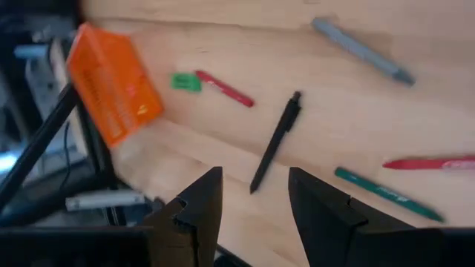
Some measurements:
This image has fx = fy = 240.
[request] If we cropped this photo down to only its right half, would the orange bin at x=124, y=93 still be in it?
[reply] no
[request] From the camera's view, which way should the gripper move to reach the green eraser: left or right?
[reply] left
